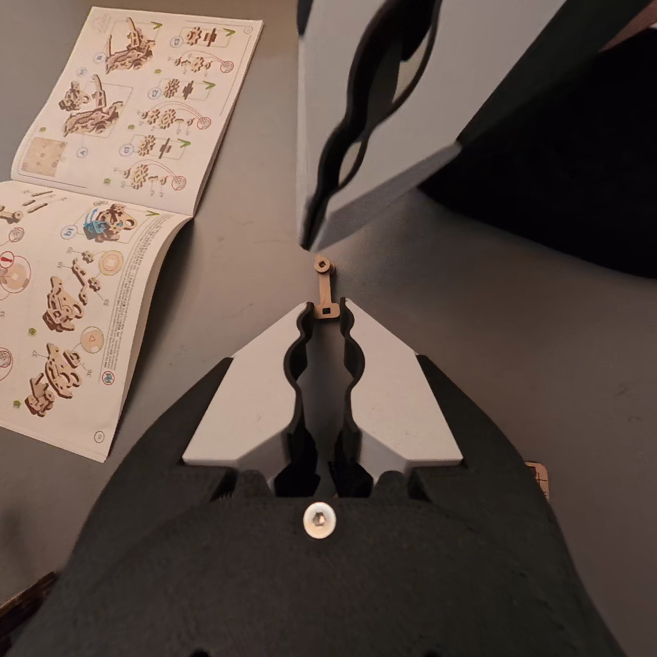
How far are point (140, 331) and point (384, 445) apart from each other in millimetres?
151

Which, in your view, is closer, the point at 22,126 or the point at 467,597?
the point at 467,597

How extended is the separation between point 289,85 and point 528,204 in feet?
0.553

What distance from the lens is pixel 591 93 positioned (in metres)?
0.142

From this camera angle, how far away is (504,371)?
141 millimetres

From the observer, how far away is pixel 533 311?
0.145 m

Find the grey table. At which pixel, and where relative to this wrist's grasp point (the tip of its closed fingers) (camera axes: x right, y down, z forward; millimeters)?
(498, 337), offset (89, 19, -8)

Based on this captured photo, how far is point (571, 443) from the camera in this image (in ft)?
0.434

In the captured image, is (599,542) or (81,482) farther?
(81,482)

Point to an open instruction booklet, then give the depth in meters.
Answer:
(106, 178), 0.184 meters

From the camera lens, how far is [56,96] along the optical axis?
201 millimetres

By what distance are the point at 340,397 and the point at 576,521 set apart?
0.397ft

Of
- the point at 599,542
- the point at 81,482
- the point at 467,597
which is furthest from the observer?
the point at 81,482

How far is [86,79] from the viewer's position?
202mm

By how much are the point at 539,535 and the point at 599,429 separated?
4.81 inches

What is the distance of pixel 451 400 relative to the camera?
0.078m

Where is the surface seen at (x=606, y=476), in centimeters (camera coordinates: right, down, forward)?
(13.0, 6.9, 12.8)

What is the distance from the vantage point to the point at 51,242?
0.163 metres

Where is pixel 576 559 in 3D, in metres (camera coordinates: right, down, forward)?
(0.111, 0.104, 0.124)
